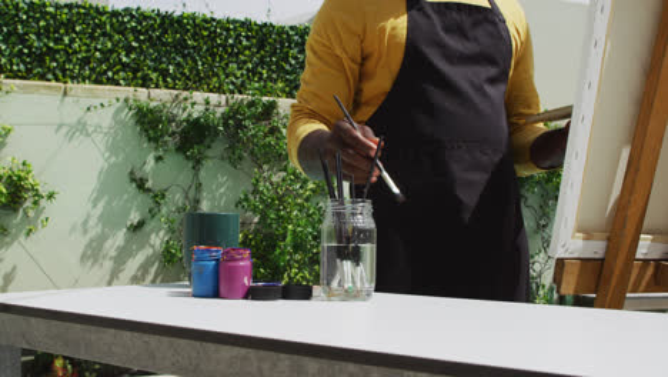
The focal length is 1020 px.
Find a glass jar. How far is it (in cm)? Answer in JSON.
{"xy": [348, 252], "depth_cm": 168.8}
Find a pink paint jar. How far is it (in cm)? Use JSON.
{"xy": [234, 273], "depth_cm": 173.8}
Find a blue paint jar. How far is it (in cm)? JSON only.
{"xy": [206, 270], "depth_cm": 176.6}
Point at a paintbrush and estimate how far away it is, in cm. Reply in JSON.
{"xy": [377, 162], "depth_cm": 171.1}
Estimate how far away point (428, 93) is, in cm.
202.8
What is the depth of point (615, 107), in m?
1.949
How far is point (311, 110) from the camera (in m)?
2.077
